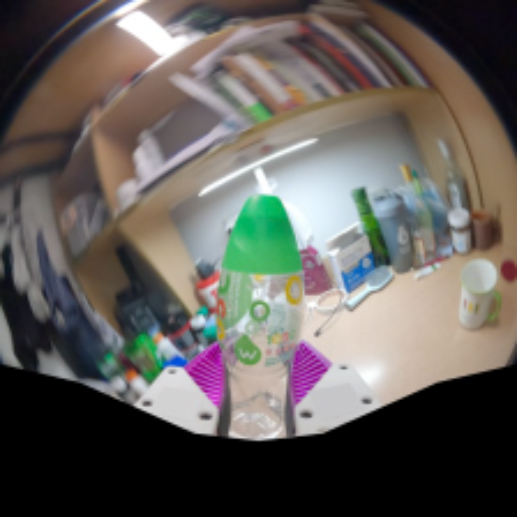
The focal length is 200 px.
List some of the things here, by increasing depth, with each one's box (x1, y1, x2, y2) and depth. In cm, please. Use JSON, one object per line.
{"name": "book", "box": [212, 69, 272, 122], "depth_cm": 35.1}
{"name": "green bottle", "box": [125, 335, 162, 383], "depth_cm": 38.5}
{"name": "gray bottle", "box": [374, 194, 413, 272], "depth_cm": 41.0}
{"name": "blue and white box", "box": [328, 233, 374, 293], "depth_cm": 50.6}
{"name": "green bottle", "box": [351, 187, 390, 268], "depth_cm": 51.5}

